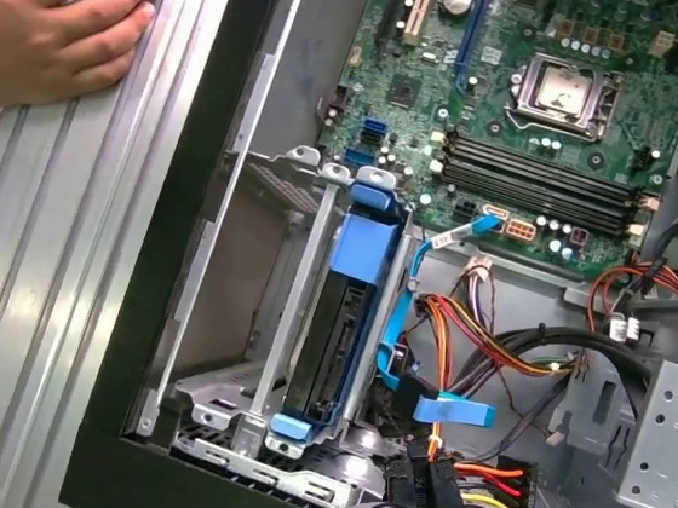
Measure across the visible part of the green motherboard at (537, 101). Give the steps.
Real span ~ 25.0 cm
Endpoints: (356, 37), (676, 151)
Apparent span = sqrt((676 - 356)**2 + (151 - 37)**2) = 340 px
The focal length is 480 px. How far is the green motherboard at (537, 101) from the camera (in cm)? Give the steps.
Distance from the camera = focal length * real span / apparent span = 480 * 25.0 / 340 = 35.3 cm
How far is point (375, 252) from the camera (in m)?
0.21
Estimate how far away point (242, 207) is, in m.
0.28
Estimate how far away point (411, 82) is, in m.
0.36
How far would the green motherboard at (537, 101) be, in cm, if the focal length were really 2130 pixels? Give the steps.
Distance from the camera = focal length * real span / apparent span = 2130 * 25.0 / 340 = 156.6 cm
